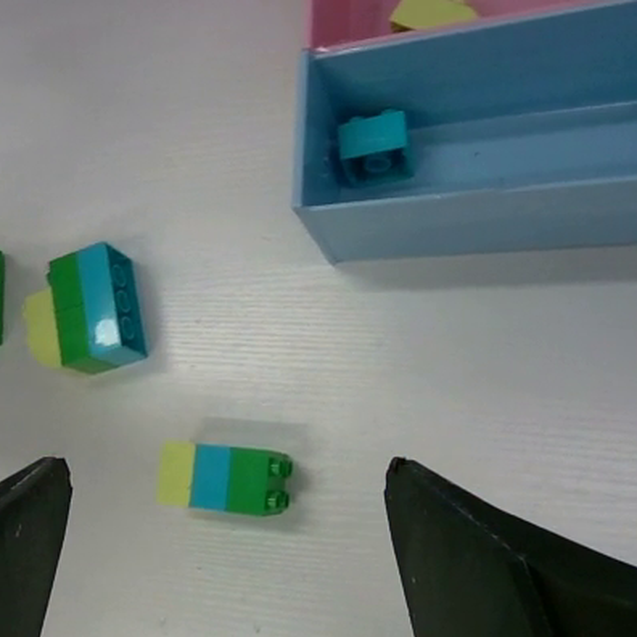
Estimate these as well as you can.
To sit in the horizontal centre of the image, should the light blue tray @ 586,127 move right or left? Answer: left
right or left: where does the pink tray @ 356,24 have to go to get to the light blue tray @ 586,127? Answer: right
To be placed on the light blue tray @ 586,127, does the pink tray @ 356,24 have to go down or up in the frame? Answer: down
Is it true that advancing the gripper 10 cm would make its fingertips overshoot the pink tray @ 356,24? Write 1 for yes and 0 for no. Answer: 0
